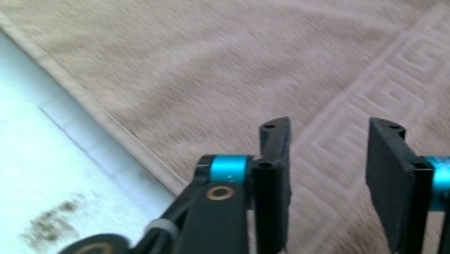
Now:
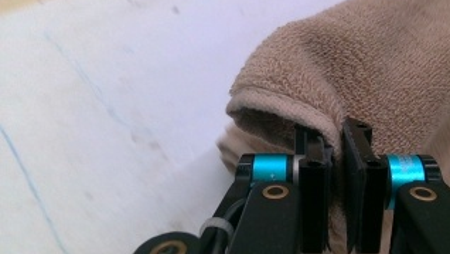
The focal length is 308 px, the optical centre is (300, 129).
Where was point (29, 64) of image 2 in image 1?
out of view
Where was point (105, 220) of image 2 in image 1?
out of view
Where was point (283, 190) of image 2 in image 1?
on the gripper
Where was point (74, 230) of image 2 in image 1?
out of view
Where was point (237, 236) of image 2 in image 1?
on the gripper
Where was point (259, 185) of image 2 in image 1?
on the gripper
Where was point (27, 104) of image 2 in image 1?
out of view
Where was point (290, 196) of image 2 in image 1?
on the gripper
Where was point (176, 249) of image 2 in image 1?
on the gripper
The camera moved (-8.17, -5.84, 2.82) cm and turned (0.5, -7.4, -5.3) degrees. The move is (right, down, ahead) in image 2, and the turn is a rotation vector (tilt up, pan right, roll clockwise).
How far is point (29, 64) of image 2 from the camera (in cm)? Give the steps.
Match in image 1: out of view, so can't triangulate
Estimated depth ≈ 22.0 cm
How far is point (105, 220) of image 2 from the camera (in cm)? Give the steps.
Match in image 1: out of view, so can't triangulate
Estimated depth ≈ 15.2 cm
